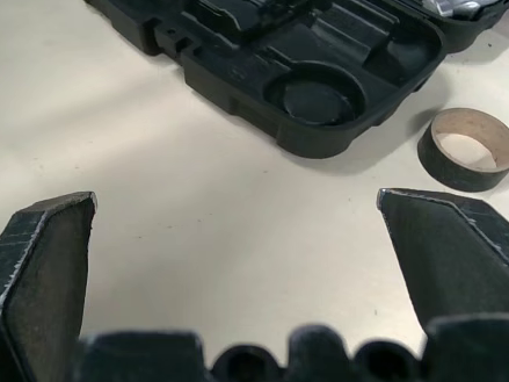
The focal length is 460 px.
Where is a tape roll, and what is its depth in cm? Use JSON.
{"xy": [474, 124], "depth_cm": 27.3}
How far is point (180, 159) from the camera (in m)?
0.252
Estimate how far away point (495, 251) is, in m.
0.065
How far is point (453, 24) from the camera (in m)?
0.299
